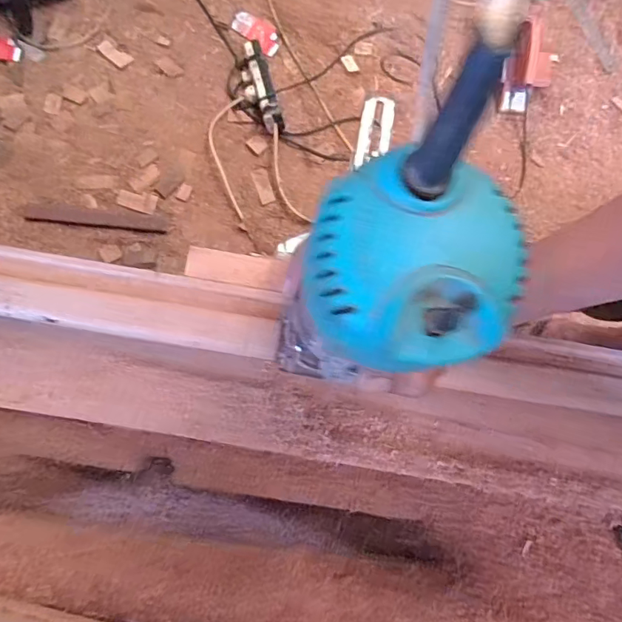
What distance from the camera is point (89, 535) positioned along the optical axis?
407 mm

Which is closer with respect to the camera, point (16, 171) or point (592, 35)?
point (16, 171)

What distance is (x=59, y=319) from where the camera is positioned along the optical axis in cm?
35.2

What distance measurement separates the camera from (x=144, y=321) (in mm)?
346

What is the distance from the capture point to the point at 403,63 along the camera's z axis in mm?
1368

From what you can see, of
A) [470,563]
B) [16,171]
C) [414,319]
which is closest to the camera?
[414,319]

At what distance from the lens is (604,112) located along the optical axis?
1.354m

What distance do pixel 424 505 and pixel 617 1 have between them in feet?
5.755

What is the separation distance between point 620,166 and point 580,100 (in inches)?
8.71

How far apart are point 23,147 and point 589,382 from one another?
1.330 m

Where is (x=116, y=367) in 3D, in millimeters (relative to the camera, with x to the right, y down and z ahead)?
(-156, 46, 400)

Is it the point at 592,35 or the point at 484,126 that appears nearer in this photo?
the point at 484,126

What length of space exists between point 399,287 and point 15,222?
1.273 m

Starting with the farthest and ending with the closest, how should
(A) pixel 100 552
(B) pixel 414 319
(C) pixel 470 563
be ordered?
1. (C) pixel 470 563
2. (A) pixel 100 552
3. (B) pixel 414 319

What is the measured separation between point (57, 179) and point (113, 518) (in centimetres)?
94.9

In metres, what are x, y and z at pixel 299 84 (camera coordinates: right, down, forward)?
(-0.029, -0.597, 1.297)

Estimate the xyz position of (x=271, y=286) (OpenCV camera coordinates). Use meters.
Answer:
(-0.028, -0.018, 0.358)

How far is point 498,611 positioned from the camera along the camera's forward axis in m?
0.416

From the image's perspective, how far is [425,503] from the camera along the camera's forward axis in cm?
46.7

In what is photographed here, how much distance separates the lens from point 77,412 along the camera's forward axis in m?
0.396

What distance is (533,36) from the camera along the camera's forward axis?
4.559 ft

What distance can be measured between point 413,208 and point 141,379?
31.2 centimetres

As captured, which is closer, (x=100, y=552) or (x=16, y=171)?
(x=100, y=552)
